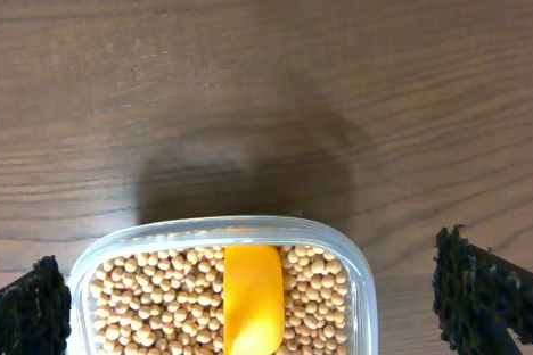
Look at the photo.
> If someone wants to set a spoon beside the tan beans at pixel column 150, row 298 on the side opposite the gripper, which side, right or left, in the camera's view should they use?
left
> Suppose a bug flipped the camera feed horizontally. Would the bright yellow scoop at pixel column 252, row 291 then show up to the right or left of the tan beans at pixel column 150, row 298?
left
